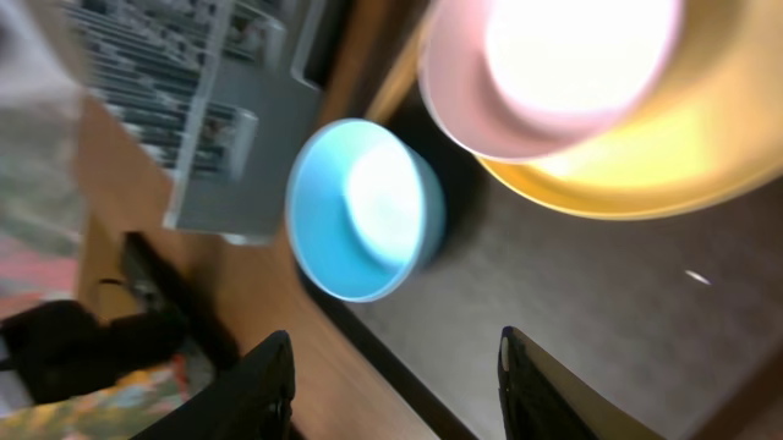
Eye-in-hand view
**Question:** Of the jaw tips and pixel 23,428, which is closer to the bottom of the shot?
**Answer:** pixel 23,428

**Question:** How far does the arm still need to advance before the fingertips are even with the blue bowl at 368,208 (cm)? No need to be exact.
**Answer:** 21

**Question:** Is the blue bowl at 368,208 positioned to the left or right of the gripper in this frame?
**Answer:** left

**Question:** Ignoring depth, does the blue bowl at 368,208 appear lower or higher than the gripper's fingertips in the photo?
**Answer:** higher

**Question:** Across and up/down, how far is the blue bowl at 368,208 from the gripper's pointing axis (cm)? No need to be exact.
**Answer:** left by 2 and down by 5

